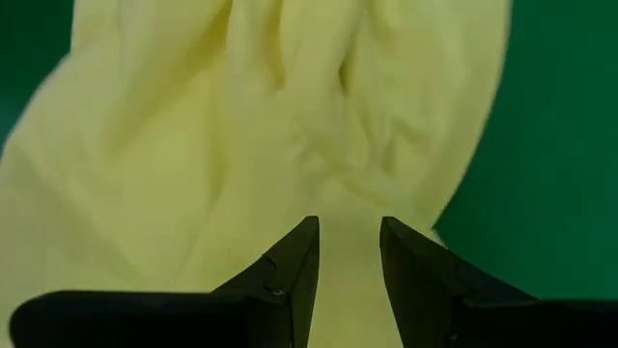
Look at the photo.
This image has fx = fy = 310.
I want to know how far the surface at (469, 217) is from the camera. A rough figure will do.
6 inches.
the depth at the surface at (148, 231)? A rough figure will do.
6 inches.
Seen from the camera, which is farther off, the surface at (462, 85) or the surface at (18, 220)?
The surface at (18, 220).
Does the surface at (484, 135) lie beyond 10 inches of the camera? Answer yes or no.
No.
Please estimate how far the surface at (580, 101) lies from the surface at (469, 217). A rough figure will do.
3 inches.
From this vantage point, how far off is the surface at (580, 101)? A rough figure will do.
5 inches.
